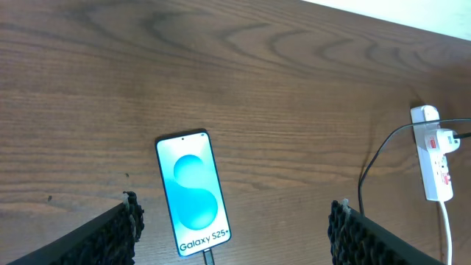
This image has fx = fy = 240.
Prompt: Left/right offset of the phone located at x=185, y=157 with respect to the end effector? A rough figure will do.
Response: Left: 7 cm

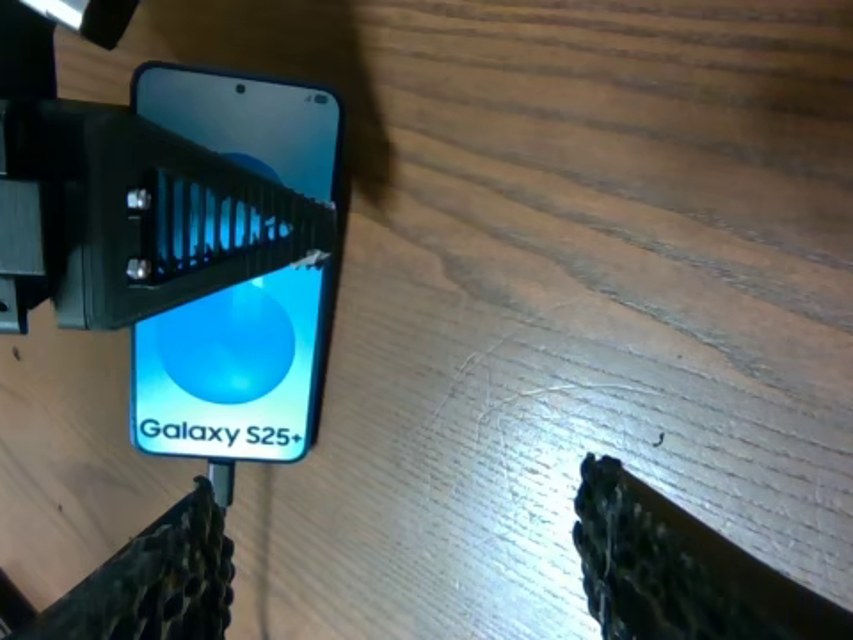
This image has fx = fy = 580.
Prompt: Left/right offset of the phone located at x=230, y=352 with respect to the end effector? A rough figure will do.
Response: Left: 6 cm

